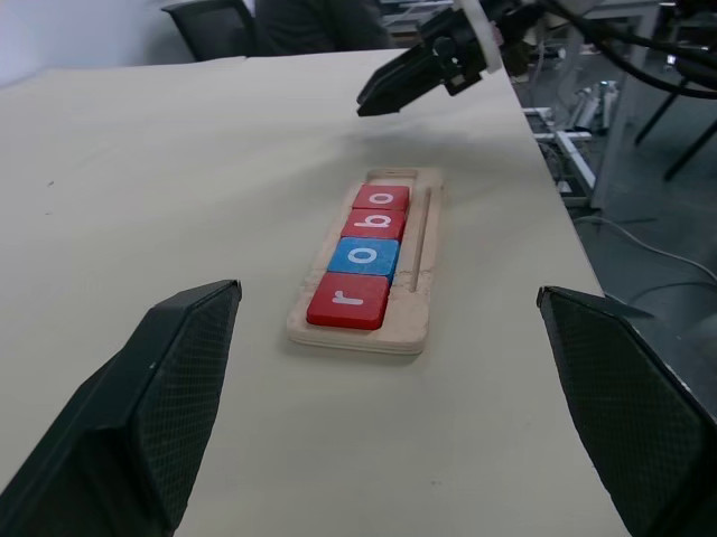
Is it more than 50cm from the camera to the point at (519, 185)? Reply YES or NO.
NO
Taking the point at (556, 322) as the reference, how far behind it is the point at (452, 231) in depth?
14.9cm
How far into the scene is the point at (334, 322), counting from the camera?
17.8cm
What is the depth value of the point at (100, 162)?
37.6cm
